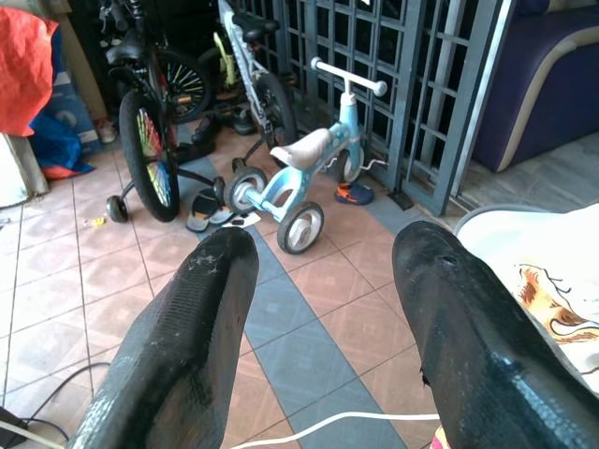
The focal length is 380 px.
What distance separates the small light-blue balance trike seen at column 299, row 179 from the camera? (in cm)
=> Roughly 122.2 centimeters.
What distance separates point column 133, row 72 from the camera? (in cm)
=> Roughly 128.4 centimeters.
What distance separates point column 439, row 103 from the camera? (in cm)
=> Roughly 115.1 centimeters.
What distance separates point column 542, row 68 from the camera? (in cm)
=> Roughly 118.8 centimeters.
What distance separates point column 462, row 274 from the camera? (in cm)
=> Roughly 7.2 centimeters.
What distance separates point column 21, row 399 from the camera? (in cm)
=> Roughly 93.3 centimeters.
